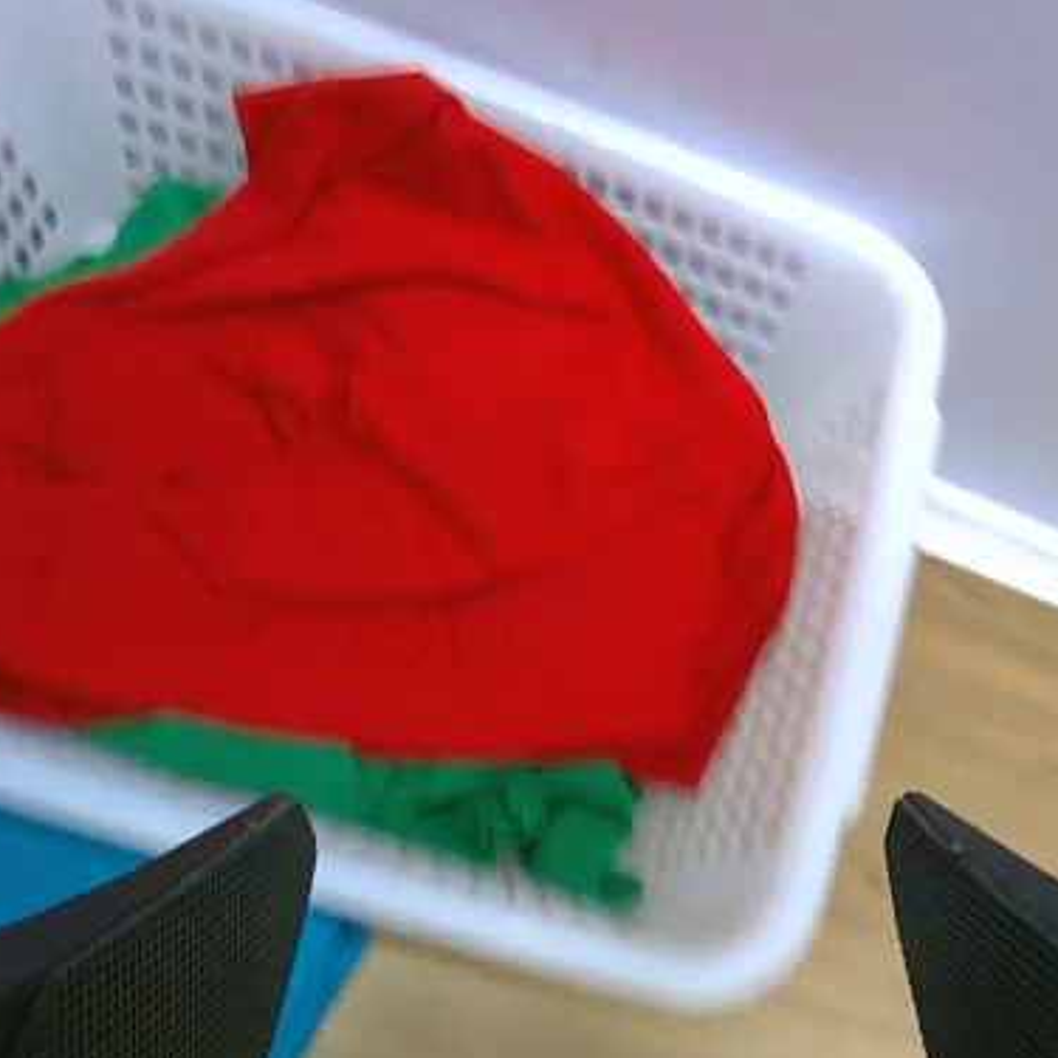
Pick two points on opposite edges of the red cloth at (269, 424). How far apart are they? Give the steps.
Actual size ≈ 20.9 cm
Endpoints: (240, 722), (303, 85)
Size in the image = √((303 - 240)² + (722 - 85)²) = 640 px
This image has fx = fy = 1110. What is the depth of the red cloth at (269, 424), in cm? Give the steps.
Distance = focal length × actual size / size in the image = 1110 × 20.9 / 640 = 36.2 cm
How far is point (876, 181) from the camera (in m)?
0.354
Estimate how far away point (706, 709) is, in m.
0.364
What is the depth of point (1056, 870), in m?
0.430
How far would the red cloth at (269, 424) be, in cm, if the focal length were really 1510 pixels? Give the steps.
Distance = focal length × actual size / size in the image = 1510 × 20.9 / 640 = 49.3 cm
